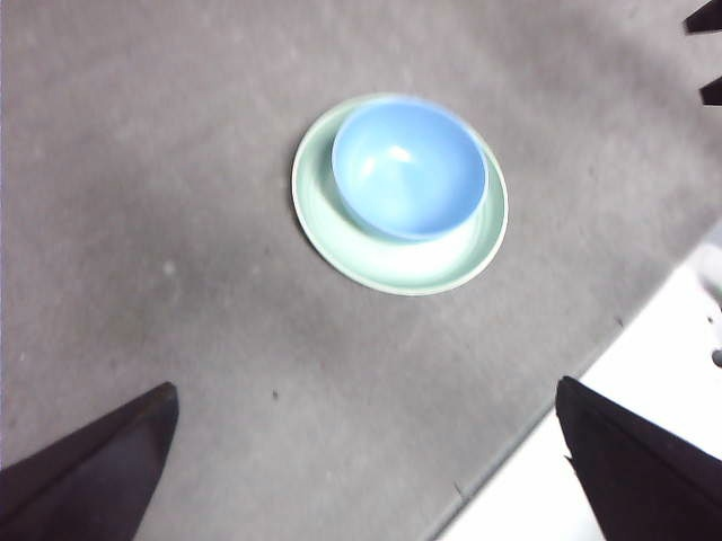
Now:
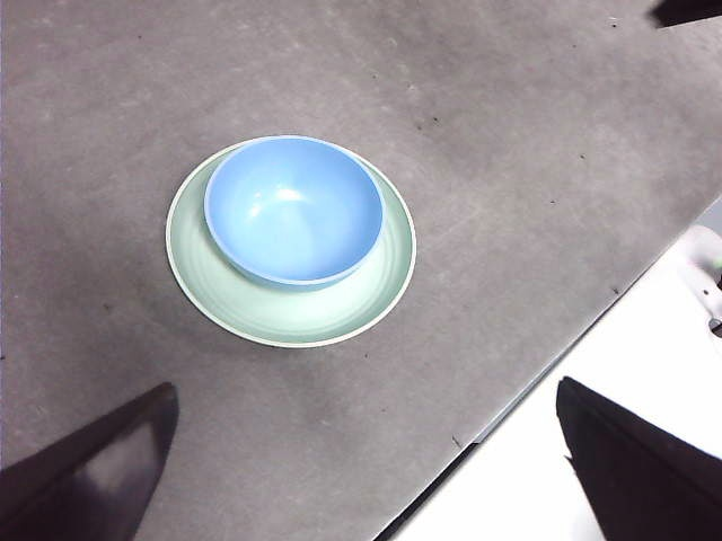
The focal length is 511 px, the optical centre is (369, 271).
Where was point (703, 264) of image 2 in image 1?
[711, 287]
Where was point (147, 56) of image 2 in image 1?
[138, 81]
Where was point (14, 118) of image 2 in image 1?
[6, 161]
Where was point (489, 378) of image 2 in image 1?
[489, 419]
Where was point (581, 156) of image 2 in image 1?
[589, 172]
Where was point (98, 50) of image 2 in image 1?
[87, 76]
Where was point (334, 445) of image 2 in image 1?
[338, 496]
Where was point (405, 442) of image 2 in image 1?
[406, 489]
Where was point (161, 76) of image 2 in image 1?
[154, 103]
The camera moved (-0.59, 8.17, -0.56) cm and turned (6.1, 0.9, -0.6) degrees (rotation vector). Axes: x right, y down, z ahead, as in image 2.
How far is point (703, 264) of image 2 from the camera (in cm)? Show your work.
Same point in image 1: (711, 287)
Lens distortion: small
Without the rotation = (711, 287) rotated by (-6.1, -0.9, 0.6) degrees = (702, 345)
Disparity in y = 345 - 264 = 81 px
Pixels from centre = 345 - 271 = 74 px
Depth = (focal length * move down - pixels from centre * move ahead) / disparity = (511 * 8.17 - 74 * (-0.56)) / 81 = (4174.87 - (-41.44)) / 81 = 4216.31 / 81 = 52.1 cm
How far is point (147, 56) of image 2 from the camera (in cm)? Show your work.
Same point in image 1: (138, 81)
Lens distortion: small
Without the rotation = (138, 81) rotated by (-6.1, -0.9, 0.6) degrees = (138, 137)
Disparity in y = 137 - 56 = 81 px
Pixels from centre = 137 - 271 = -134 px
Depth = (focal length * move down - pixels from centre * move ahead) / disparity = (511 * 8.17 - (-134) * (-0.56)) / 81 = (4174.87 - 75.04) / 81 = 4099.83 / 81 = 50.6 cm
